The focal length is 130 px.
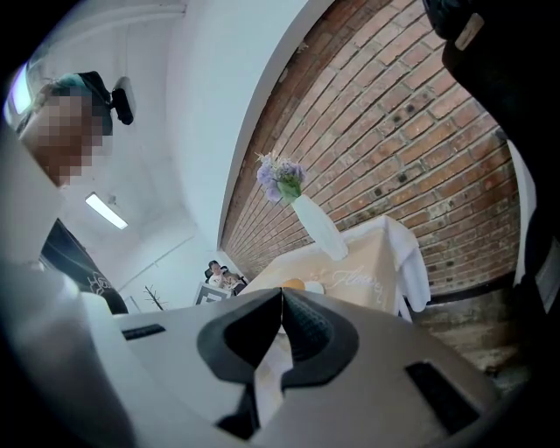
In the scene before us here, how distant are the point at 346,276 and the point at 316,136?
55.6 centimetres

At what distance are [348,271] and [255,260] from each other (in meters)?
1.78

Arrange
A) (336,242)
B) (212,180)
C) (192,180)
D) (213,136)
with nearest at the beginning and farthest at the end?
(336,242) → (213,136) → (212,180) → (192,180)

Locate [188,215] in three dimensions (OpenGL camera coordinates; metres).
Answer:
(-2.597, 0.217, -3.264)

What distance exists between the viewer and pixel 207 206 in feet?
5.41

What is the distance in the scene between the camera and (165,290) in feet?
7.92

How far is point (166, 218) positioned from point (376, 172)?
436.0 cm

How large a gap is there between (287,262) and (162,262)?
3.66 m

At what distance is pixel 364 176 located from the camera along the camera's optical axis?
47.0 centimetres

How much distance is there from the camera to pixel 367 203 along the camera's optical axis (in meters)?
0.52

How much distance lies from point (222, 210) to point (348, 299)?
1426 millimetres

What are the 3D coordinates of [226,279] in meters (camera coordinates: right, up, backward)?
(-0.957, -0.978, -2.102)

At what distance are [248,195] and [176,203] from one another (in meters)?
3.36

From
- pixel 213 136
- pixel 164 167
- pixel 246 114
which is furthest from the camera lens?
pixel 164 167

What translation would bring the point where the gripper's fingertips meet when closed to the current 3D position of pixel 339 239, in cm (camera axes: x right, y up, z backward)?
(16.6, 0.9, -23.7)

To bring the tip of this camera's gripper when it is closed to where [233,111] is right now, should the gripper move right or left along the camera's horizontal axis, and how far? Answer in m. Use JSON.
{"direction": "left", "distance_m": 0.238}

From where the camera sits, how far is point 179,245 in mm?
2926

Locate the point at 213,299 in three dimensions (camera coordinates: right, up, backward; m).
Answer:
(-0.126, -0.141, -0.209)

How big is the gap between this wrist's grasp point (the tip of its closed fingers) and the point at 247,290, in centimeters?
78.7

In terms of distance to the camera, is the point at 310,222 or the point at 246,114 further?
the point at 246,114

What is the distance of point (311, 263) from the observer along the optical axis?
0.48m

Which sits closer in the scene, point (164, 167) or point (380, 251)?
point (380, 251)

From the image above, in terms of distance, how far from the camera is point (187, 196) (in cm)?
232.5

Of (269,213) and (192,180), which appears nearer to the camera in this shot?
(269,213)

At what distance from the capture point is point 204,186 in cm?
134.5

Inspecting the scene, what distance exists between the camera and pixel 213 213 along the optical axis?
160.0cm

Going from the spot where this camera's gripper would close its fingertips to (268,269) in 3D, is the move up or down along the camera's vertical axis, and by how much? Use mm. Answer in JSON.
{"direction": "down", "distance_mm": 256}
